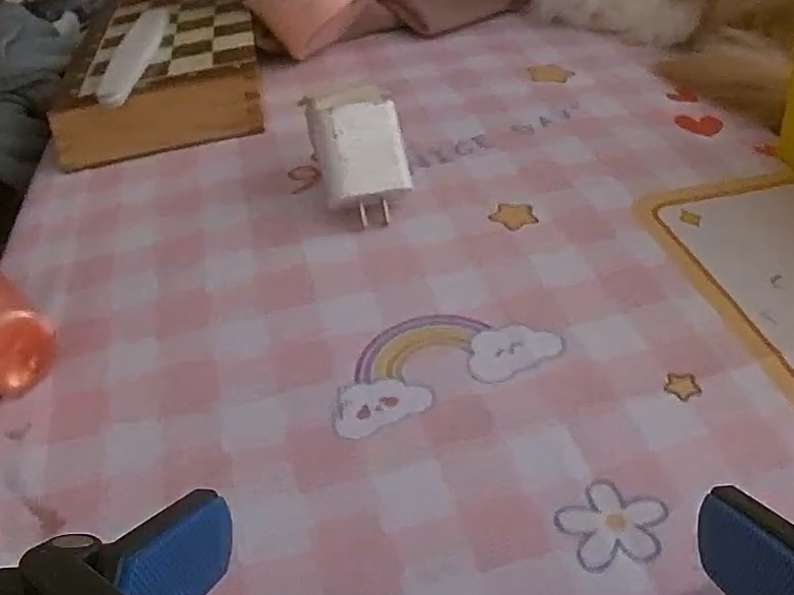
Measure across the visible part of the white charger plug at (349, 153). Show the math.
Real span ≈ 4.7 cm
Edge pixels: (315, 161), (403, 141)
Apparent span = √((403 − 315)² + (161 − 141)²) = 90 px
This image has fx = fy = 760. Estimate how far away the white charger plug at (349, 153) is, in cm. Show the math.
Distance = focal length × real span ÷ apparent span = 760 × 4.7 ÷ 90 = 39.7 cm
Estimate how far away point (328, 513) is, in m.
0.264
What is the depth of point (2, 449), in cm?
28.1
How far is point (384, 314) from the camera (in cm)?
34.7
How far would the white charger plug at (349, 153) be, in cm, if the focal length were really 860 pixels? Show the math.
Distance = focal length × real span ÷ apparent span = 860 × 4.7 ÷ 90 = 44.9 cm
